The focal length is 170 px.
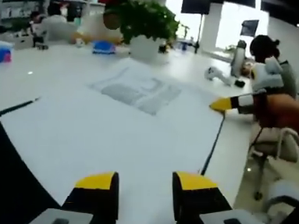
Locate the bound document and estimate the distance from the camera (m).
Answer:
(119, 132), 0.237 m

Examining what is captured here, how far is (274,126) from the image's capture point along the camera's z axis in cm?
30.2

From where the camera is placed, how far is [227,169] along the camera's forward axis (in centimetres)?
20.1

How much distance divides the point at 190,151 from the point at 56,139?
183 millimetres

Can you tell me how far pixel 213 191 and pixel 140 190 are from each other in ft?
0.305

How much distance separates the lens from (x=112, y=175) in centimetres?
10.2

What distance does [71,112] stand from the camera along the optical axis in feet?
0.850

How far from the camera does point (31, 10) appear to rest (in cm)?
319.9

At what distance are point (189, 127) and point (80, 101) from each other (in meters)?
0.210

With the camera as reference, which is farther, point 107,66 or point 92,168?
point 107,66

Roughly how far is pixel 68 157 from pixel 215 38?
548.6cm

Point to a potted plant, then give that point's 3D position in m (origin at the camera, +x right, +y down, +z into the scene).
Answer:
[147, 26], at (-0.008, -0.375, 0.663)

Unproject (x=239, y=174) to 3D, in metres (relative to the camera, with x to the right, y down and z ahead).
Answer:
(0.124, 0.087, 0.193)

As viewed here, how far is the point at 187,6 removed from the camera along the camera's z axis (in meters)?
1.898

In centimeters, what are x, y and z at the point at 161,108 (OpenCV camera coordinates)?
(2.3, -0.6, 32.2)

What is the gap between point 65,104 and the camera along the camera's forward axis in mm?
278

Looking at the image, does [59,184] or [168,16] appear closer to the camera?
[59,184]

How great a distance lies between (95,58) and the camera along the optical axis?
69.4 centimetres

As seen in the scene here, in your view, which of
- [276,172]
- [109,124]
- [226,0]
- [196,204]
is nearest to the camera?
[196,204]
